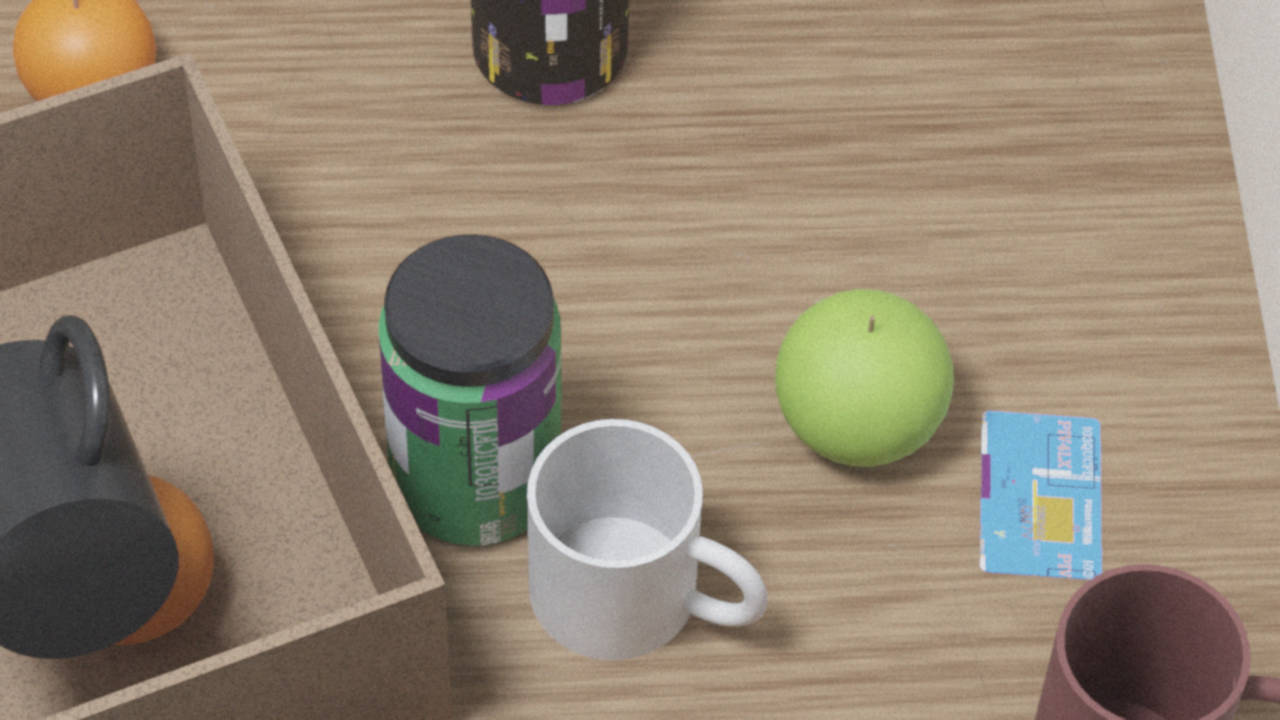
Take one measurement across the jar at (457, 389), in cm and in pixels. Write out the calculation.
True size ≈ 7.5 cm
Edges: (383, 389), (560, 389)
Size in pixels = 560 - 383 = 177 px
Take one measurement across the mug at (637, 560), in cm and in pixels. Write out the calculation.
True size ≈ 10.4 cm
Edges: (597, 421), (662, 645)
Size in pixels = √((662 - 597)² + (645 - 421)²) = 233 px
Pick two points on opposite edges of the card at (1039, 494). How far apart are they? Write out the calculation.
True size ≈ 5.4 cm
Edges: (981, 494), (1100, 496)
Size in pixels = √((1100 - 981)² + (496 - 494)²) = 119 px
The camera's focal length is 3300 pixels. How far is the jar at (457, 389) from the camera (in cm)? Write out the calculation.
Depth = focal length · true size / size in pixels = 3300 · 7.5 / 177 = 139.8 cm
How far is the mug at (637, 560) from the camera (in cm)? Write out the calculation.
Depth = focal length · true size / size in pixels = 3300 · 10.4 / 233 = 147.3 cm
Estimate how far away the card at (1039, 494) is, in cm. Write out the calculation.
Depth = focal length · true size / size in pixels = 3300 · 5.4 / 119 = 149.7 cm
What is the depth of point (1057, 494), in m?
1.491
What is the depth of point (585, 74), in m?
1.594
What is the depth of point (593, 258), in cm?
156.2
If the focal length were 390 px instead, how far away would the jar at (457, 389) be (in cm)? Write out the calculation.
Depth = focal length · true size / size in pixels = 390 · 7.5 / 177 = 16.5 cm
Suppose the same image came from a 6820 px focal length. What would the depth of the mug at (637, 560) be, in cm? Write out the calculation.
Depth = focal length · true size / size in pixels = 6820 · 10.4 / 233 = 304.4 cm
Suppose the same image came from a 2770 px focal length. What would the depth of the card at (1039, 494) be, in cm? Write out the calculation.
Depth = focal length · true size / size in pixels = 2770 · 5.4 / 119 = 125.7 cm
